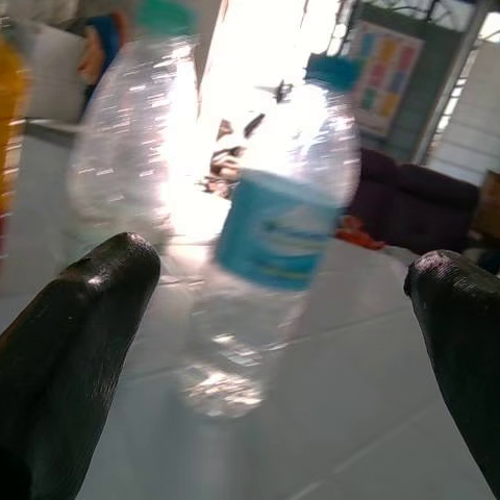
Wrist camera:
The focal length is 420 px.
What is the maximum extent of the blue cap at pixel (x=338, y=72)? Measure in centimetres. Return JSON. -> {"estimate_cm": 2.6}
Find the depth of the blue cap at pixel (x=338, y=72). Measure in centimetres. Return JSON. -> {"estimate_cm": 20.6}
